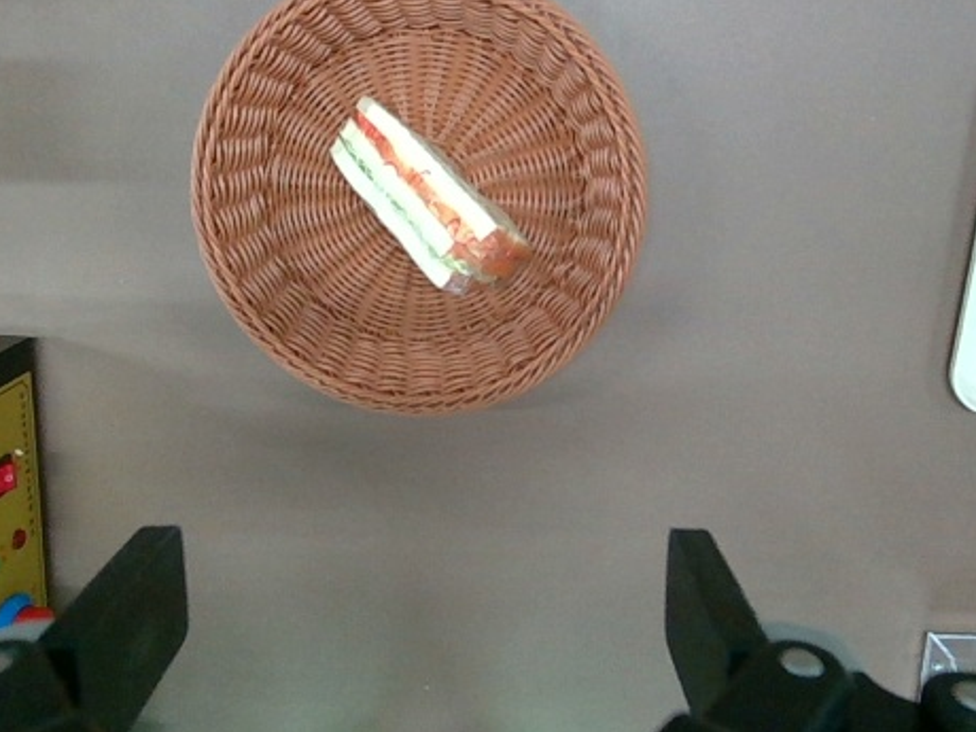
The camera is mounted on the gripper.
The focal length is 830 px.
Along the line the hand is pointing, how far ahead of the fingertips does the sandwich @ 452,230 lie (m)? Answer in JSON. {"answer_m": 0.315}
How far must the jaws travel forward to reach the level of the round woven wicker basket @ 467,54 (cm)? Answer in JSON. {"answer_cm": 41.8}
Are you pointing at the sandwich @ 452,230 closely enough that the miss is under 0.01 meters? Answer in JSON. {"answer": false}
